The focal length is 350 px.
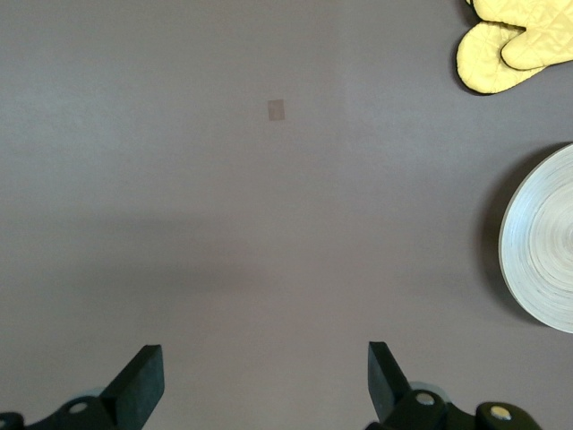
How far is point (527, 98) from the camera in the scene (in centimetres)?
51.0

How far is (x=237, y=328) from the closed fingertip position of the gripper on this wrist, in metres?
0.421

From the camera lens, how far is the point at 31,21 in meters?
0.494

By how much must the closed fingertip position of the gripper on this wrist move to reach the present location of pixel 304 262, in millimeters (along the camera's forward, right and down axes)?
(382, 35, 7)

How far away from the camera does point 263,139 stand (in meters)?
0.518

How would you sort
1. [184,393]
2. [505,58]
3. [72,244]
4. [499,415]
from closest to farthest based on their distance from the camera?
[499,415] → [505,58] → [72,244] → [184,393]

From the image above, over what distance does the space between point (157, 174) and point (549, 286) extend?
625 mm

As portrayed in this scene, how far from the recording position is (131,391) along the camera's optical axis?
120 millimetres

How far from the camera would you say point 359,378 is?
22.68 inches

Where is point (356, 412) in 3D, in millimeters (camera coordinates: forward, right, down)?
(585, 115, 329)

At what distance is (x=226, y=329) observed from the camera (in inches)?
22.16

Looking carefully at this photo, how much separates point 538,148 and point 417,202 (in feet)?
0.650

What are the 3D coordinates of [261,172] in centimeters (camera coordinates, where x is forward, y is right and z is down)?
(52.5, -4.1, -7.0)

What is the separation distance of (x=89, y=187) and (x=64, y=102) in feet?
0.422

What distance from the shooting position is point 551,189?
50.2 cm

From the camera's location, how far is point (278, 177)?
526 millimetres

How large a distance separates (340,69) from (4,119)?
505 mm

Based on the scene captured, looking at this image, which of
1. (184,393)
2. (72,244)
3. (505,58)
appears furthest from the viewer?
(184,393)

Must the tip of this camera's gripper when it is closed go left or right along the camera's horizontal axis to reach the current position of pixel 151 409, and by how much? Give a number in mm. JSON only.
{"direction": "left", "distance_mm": 44}

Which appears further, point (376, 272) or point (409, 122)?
point (376, 272)

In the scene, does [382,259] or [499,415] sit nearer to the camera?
[499,415]

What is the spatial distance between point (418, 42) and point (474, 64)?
8.5 centimetres

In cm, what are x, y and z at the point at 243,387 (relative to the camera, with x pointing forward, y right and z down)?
(57.8, -7.7, 28.2)

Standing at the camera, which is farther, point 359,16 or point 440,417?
point 359,16

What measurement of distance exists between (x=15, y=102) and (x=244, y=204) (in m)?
0.370

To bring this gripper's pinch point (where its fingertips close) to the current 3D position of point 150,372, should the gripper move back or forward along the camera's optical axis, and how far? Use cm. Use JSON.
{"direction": "back", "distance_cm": 2.7}

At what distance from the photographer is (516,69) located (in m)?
0.484
